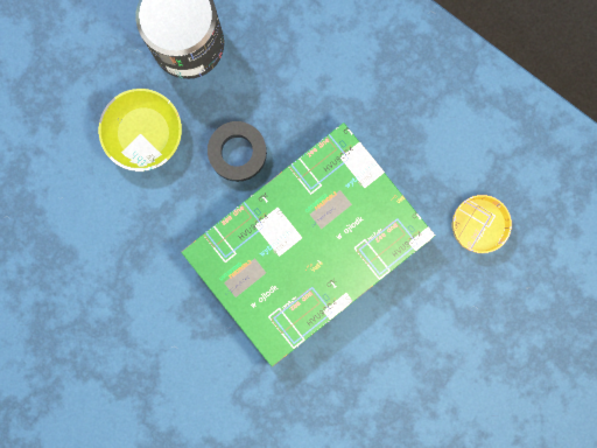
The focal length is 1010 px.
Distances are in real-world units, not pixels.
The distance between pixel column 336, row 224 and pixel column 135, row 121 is 9.1 inches.
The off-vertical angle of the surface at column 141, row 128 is 90°.
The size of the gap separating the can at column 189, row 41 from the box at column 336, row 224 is 5.1 inches.
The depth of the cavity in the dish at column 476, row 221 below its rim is 0.7 inches.
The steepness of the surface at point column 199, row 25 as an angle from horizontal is 0°.
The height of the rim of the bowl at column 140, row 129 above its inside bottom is 0.9 inches.
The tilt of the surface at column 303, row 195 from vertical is 90°.
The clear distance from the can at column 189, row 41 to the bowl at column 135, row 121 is 1.0 inches.
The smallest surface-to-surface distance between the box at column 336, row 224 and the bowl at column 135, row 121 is 3.2 inches.
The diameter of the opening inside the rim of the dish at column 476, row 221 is 2.1 inches.
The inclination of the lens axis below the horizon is 86°.
